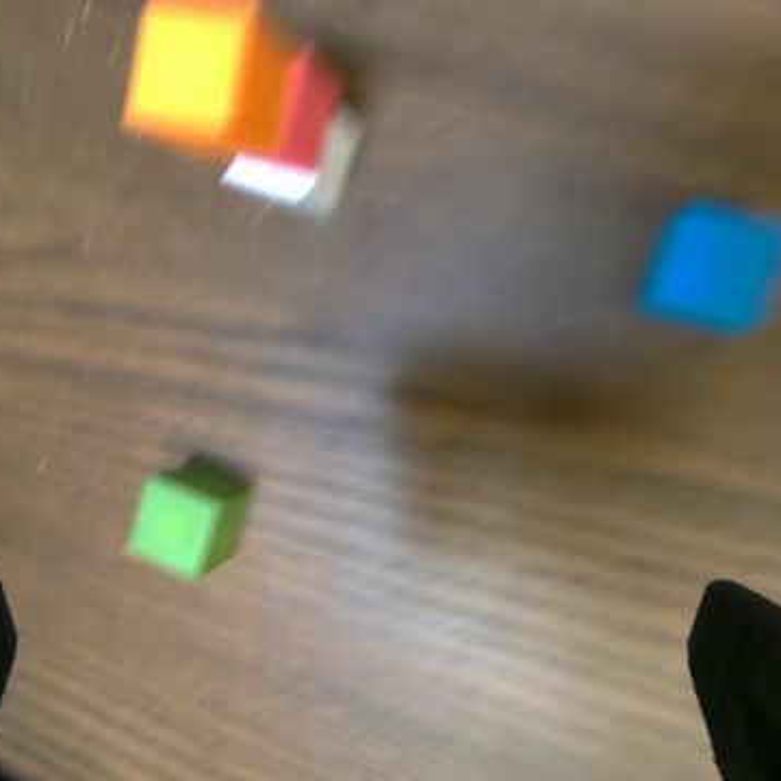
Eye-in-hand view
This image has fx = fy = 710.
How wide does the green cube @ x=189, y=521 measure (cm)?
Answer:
My estimate is 3.8 centimeters.
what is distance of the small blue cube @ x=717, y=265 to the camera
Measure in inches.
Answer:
Depth: 7.0 inches.
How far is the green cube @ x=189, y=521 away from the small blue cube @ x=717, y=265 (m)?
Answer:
They're about 0.172 meters apart.
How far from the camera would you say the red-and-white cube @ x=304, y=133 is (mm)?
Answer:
Roughly 203 millimeters from the viewpoint.
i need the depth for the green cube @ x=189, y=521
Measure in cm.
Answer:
Approximately 23.3 centimeters.
